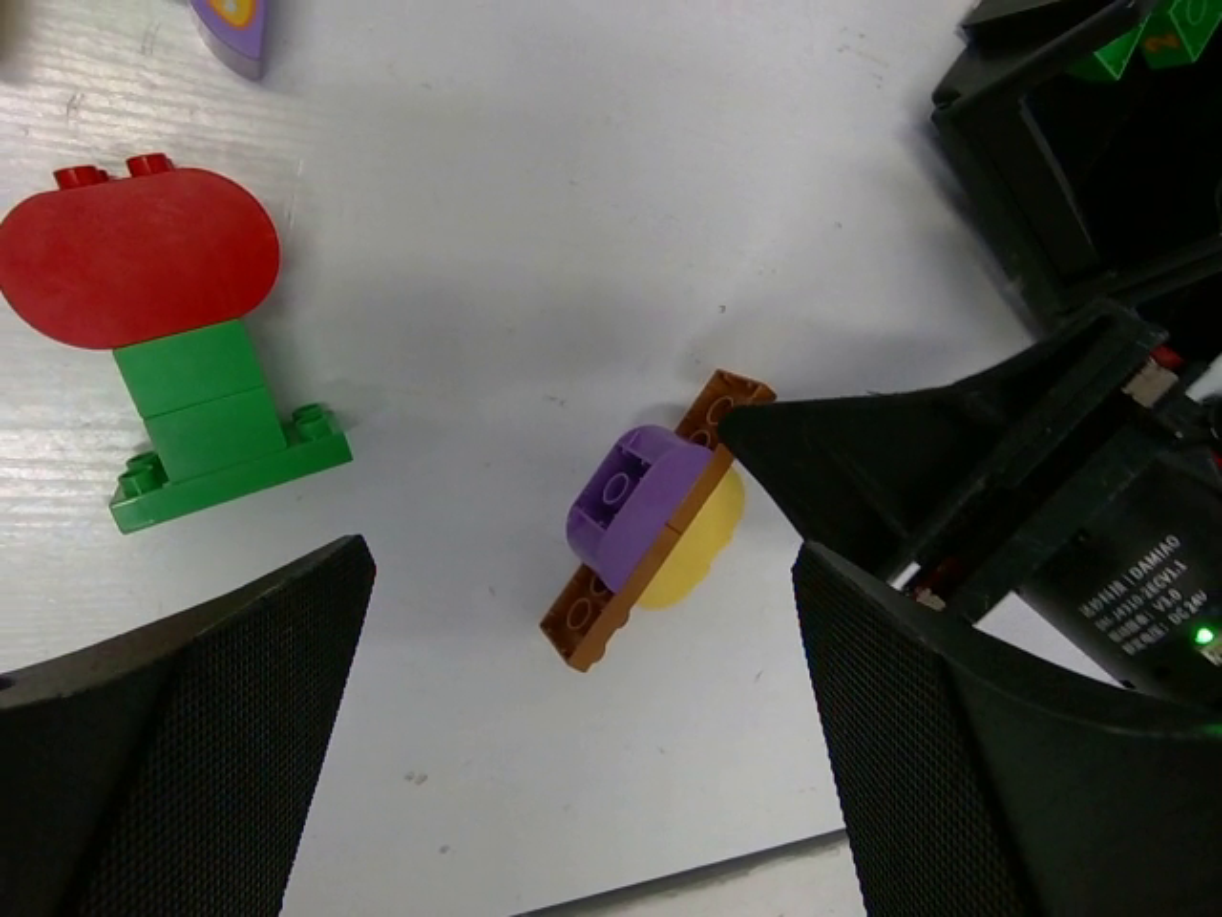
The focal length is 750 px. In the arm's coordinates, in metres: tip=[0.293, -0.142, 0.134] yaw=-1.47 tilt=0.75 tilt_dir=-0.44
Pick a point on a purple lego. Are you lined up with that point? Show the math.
Purple lego: pixel (621, 511)
Going straight down, the gripper lands at: (436, 427)
Error right in the picture ≈ 0.059 m
Error up in the picture ≈ -0.030 m
Picture right, in the arm's axes = (cos(yaw), sin(yaw)) = (cos(-1.47), sin(-1.47)) = (0.101, -0.995)
Picture up, in the arm's axes = (-sin(yaw), cos(yaw)) = (0.995, 0.101)
Move = error right · picture right + error up · picture up = 0.059 · (0.101, -0.995) + (-0.030) · (0.995, 0.101) = (-0.024, -0.062) m
Goal = tip + move = (0.293, -0.142) + (-0.024, -0.062) = (0.269, -0.204) m
Length of the move = √((-0.024)² + (-0.062)²) = 0.066 m
Lined up (within 0.02 m)? 0.066 ≥ 0.02, so no
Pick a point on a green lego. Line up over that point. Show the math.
Green lego: pixel (146, 501)
Going straight down, the gripper lands at: (436, 427)
Error right in the picture ≈ -0.086 m
Error up in the picture ≈ -0.006 m
Picture right, in the arm's axes = (cos(yaw), sin(yaw)) = (cos(-1.47), sin(-1.47)) = (0.101, -0.995)
Picture up, in the arm's axes = (-sin(yaw), cos(yaw)) = (0.995, 0.101)
Move = error right · picture right + error up · picture up = -0.086 · (0.101, -0.995) + (-0.006) · (0.995, 0.101) = (-0.015, 0.085) m
Goal = tip + move = (0.293, -0.142) + (-0.015, 0.085) = (0.278, -0.057) m
Length of the move = √((-0.015)² + 0.085²) = 0.086 m
Lined up already (within 0.02 m)? 0.086 ≥ 0.02, so no
